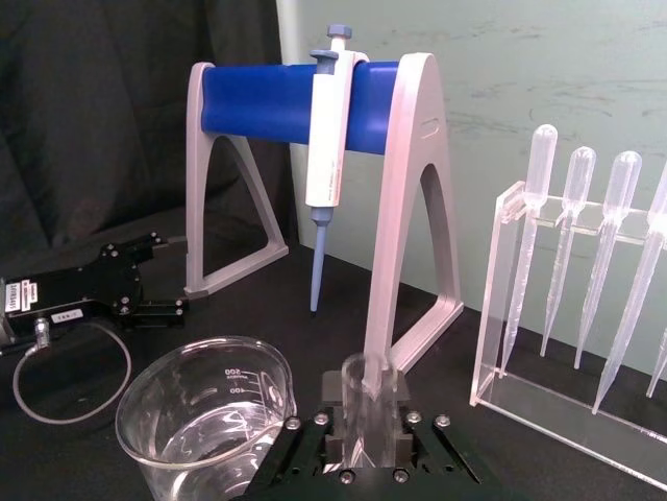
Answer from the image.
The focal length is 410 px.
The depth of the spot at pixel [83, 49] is 65.1 cm.
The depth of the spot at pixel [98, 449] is 34.3 cm.
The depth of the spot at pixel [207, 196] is 92.2 cm.
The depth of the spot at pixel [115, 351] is 45.4 cm.
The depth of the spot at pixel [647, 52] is 51.2 cm.
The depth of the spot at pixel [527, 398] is 34.7 cm.
